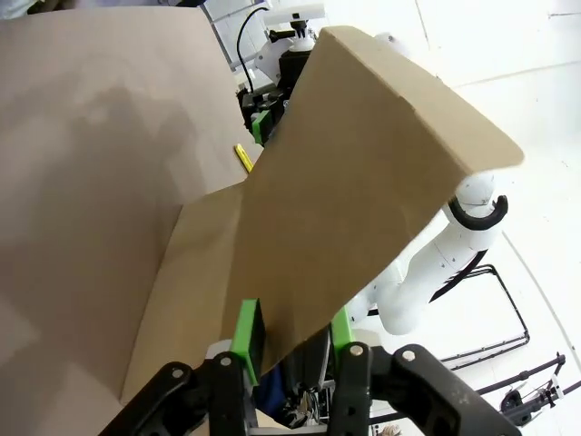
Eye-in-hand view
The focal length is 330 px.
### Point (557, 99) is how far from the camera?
333.2cm.

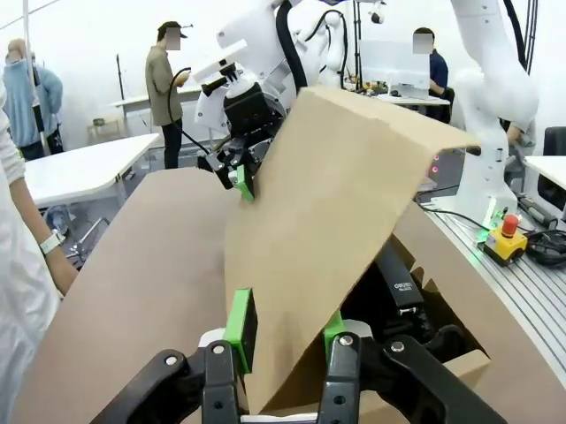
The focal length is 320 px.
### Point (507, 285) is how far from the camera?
53.2cm.

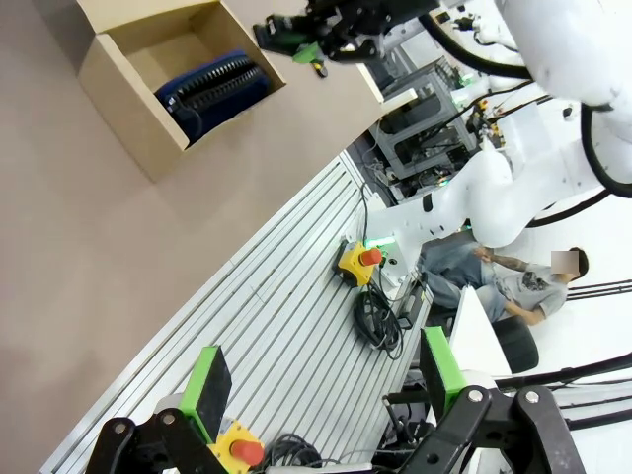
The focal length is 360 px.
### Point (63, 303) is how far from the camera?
29.8cm.

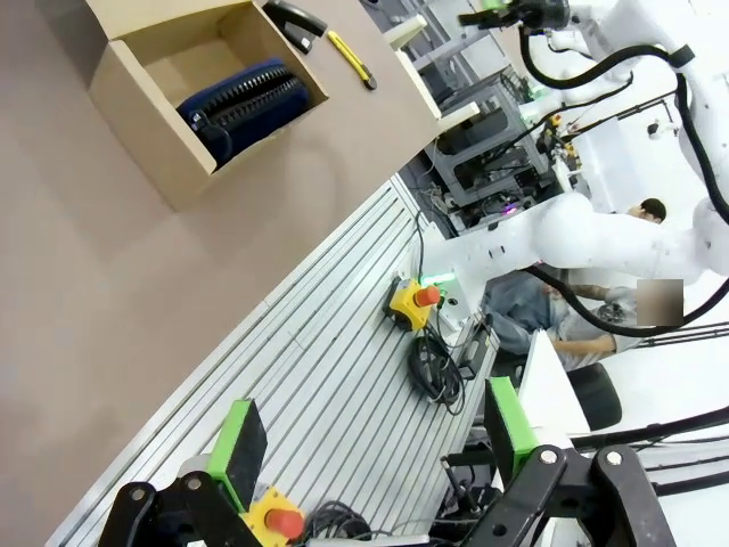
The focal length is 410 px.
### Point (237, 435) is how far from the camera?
11.3cm.

